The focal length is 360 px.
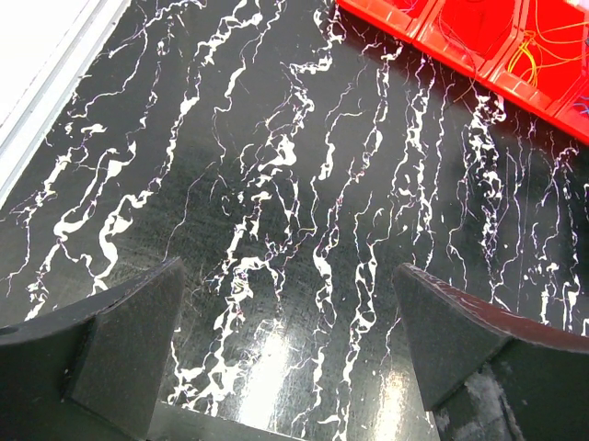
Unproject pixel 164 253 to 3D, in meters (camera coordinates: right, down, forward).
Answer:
(-0.133, 0.030, 0.363)

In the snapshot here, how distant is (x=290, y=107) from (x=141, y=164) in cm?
19.0

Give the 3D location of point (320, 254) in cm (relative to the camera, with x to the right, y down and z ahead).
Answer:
(2.8, 3.5, 40.8)

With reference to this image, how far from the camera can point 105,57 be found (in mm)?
398

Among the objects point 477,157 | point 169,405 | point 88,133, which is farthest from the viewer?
point 477,157

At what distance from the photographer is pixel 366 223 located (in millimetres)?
434

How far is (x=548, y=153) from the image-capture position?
0.553 metres

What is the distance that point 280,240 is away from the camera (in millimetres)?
399

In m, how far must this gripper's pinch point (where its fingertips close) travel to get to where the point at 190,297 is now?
0.240

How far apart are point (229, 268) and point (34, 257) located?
0.592 feet

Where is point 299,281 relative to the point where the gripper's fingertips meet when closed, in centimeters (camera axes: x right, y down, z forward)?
(0.6, 4.4, 24.4)

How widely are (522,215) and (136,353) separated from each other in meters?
0.548

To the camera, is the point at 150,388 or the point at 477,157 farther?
the point at 477,157

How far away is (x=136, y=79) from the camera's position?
15.82 inches

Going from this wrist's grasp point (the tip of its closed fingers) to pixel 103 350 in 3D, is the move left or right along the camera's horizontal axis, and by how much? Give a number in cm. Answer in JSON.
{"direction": "left", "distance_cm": 4.3}

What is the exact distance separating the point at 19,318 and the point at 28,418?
32.4cm

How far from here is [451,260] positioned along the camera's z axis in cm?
45.4

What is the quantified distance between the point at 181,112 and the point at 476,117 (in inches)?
16.52

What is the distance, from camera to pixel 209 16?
450 millimetres

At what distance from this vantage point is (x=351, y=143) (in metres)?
0.458

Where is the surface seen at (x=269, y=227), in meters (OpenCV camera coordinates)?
(-0.030, 0.004, 0.400)

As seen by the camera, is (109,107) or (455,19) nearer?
(109,107)

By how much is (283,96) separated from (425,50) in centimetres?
22.4

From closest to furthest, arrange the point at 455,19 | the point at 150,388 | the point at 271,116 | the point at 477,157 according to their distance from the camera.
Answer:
the point at 150,388 < the point at 271,116 < the point at 477,157 < the point at 455,19

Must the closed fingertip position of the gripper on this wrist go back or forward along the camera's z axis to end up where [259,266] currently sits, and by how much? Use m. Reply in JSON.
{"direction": "forward", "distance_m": 0.236}

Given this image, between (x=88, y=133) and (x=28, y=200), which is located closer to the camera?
(x=28, y=200)

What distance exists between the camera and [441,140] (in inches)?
19.71
